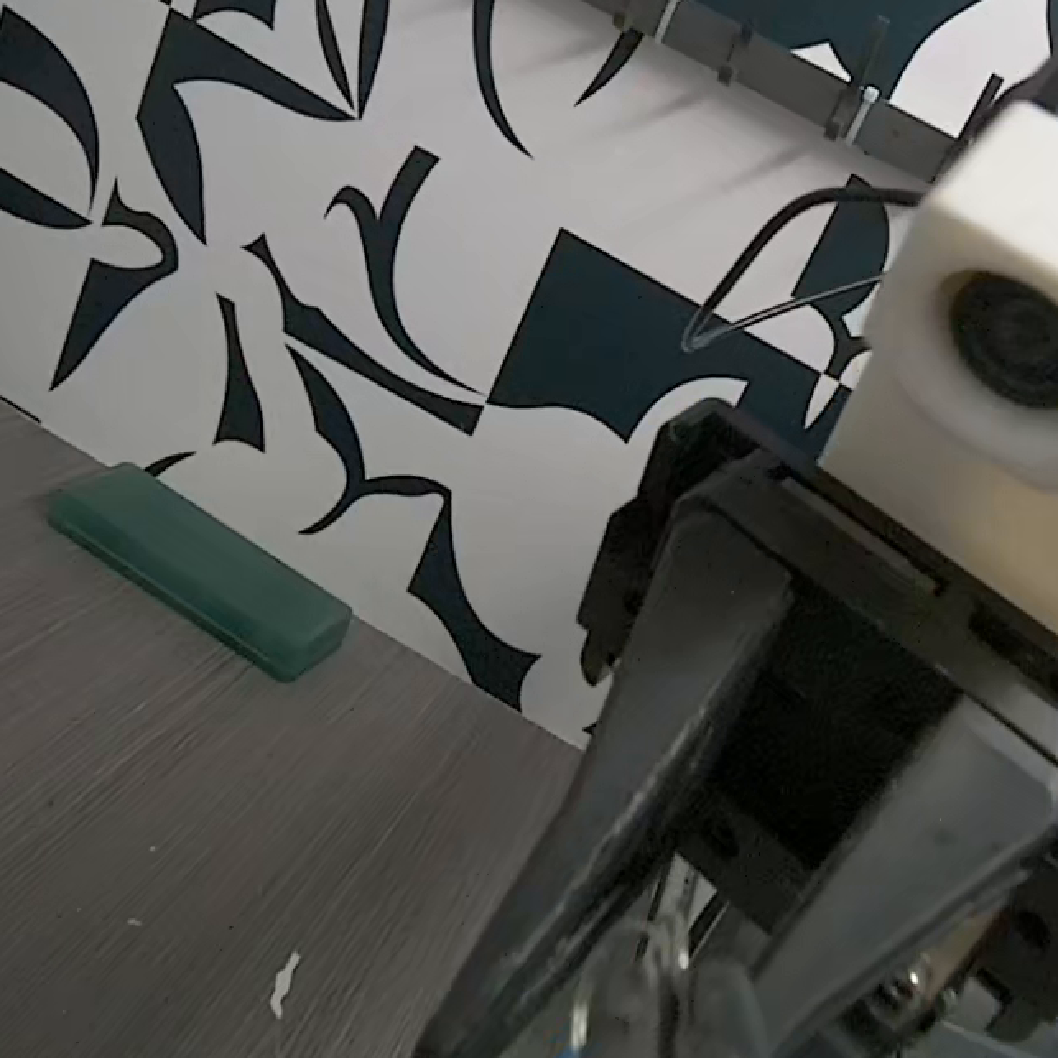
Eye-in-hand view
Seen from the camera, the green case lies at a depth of 70.4 centimeters.
